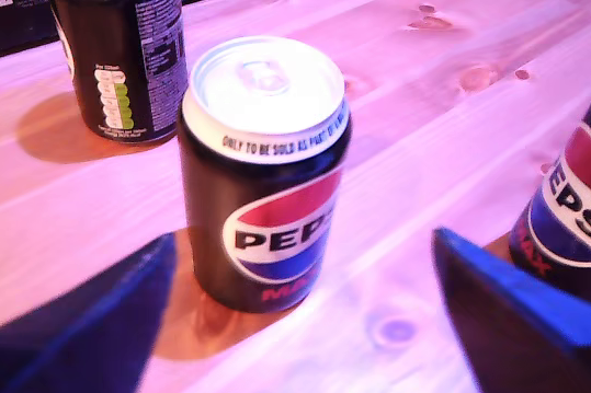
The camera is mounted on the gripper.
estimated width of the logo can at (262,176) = 5.8 centimeters
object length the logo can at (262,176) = 12.0 centimeters
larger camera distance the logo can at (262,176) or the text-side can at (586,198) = the text-side can
